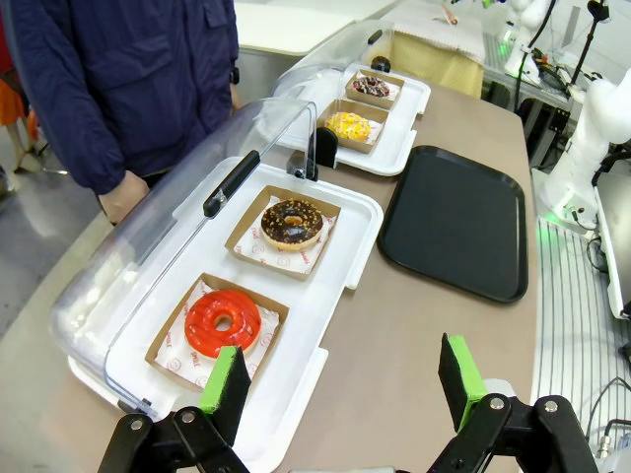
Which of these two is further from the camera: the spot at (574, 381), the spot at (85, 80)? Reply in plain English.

The spot at (574, 381) is the more distant one.

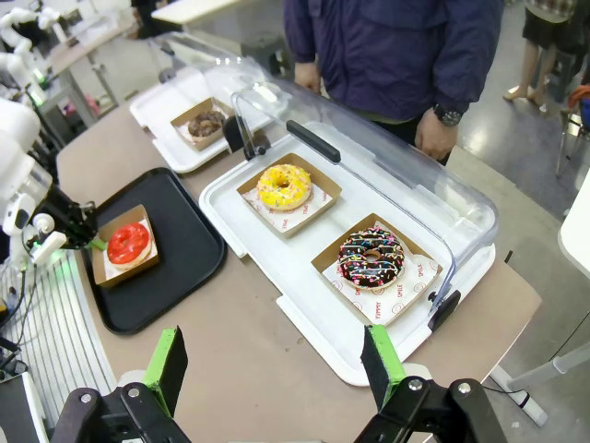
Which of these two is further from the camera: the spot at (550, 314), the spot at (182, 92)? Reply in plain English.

The spot at (550, 314) is the more distant one.

